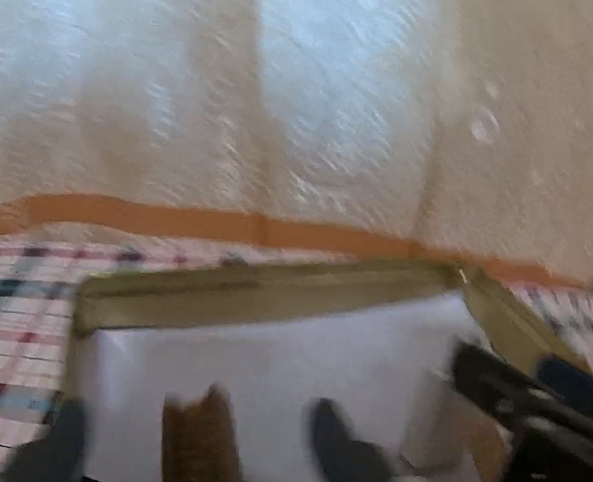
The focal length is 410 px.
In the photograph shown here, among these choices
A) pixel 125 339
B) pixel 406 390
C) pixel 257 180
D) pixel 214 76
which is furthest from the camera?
pixel 257 180

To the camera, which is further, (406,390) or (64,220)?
(64,220)

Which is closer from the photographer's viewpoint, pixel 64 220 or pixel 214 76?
pixel 214 76

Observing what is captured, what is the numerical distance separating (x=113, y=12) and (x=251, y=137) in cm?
15.2

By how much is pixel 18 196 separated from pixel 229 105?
0.684 ft

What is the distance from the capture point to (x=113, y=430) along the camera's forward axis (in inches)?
6.05

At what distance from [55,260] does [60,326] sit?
9.1 cm

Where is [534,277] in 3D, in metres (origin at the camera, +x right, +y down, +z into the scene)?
(0.287, 0.030, 0.422)

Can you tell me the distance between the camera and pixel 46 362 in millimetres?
191

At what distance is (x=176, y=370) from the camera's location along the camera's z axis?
0.199 meters

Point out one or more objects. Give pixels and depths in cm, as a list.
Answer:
- gold tray [273, 285]: 24.6 cm

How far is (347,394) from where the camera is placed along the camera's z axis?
21.3cm

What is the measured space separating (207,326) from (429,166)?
0.788 ft

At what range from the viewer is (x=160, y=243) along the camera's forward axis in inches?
13.19

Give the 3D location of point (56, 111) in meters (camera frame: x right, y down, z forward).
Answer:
(-0.196, -0.119, 0.293)

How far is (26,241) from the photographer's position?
30.4cm

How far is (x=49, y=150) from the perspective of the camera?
0.306 meters

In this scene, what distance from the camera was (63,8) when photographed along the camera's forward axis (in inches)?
10.33
